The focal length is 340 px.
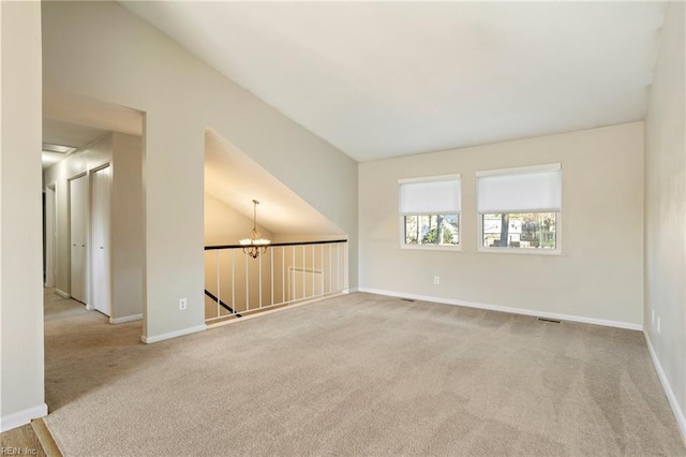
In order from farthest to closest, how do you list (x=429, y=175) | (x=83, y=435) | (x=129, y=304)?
(x=429, y=175) → (x=129, y=304) → (x=83, y=435)

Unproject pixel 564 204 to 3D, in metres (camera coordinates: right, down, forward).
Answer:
(2.70, -0.29, 4.18)

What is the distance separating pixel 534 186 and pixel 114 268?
17.6 ft

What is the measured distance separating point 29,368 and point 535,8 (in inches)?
161

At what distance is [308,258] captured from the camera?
7082 mm

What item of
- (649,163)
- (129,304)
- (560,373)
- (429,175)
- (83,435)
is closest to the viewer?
(83,435)

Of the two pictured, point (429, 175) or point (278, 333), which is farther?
point (429, 175)

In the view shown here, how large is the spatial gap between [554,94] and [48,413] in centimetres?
485

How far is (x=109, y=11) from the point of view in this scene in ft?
10.5

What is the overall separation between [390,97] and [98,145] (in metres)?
3.97

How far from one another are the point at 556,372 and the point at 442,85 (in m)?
2.85

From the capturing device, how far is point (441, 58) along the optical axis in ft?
10.5

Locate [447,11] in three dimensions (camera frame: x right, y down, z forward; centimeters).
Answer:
(81, -169, 267)

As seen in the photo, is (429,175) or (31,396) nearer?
(31,396)

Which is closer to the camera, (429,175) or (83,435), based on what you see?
(83,435)

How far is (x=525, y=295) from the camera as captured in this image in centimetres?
447

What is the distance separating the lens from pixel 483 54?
119 inches

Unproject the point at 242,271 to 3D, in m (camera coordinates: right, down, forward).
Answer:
(-2.20, 0.95, 7.54)

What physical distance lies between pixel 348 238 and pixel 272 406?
12.8 ft

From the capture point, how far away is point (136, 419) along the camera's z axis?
2033 mm

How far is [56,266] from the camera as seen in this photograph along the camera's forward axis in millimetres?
6227

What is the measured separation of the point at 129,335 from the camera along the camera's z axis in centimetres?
366

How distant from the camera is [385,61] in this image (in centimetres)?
337
